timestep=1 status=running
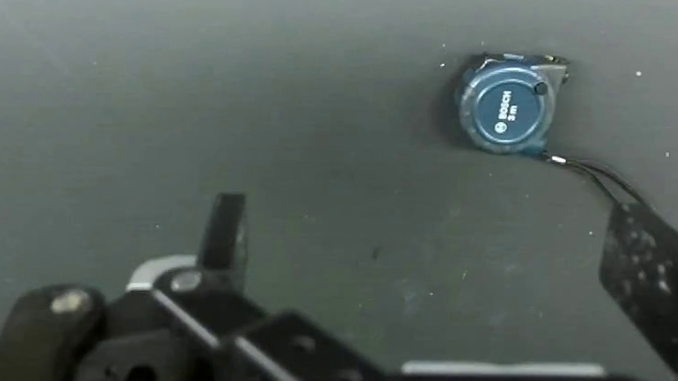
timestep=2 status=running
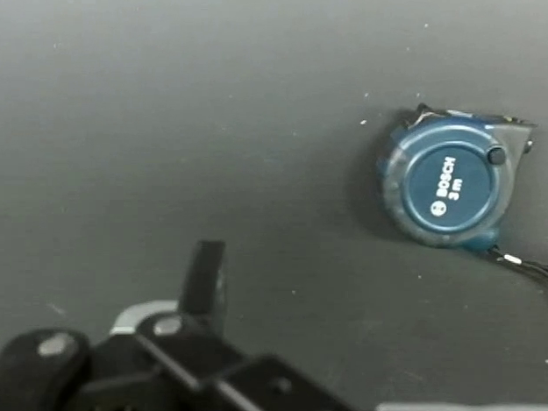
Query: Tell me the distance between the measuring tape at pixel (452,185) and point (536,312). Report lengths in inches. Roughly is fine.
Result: 4 inches.
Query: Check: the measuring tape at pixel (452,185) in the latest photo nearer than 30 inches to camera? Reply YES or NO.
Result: YES.
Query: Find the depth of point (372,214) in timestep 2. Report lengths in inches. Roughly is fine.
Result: 13 inches.
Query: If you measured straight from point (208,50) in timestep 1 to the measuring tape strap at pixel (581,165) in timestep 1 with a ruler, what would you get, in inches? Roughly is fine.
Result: 10 inches.
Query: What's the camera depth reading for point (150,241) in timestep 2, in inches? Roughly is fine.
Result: 13 inches.
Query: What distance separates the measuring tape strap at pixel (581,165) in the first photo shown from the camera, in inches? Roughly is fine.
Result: 18 inches.
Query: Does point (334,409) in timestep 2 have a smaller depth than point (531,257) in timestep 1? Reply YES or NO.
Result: YES.
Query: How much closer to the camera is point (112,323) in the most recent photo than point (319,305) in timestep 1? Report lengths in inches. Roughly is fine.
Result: 7 inches.
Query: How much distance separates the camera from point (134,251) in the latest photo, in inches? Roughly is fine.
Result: 13 inches.
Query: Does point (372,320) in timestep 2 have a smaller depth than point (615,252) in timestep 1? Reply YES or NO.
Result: NO.
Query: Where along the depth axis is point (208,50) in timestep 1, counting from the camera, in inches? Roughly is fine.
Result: 17 inches.
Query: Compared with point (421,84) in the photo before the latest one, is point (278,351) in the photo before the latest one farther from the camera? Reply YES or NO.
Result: NO.
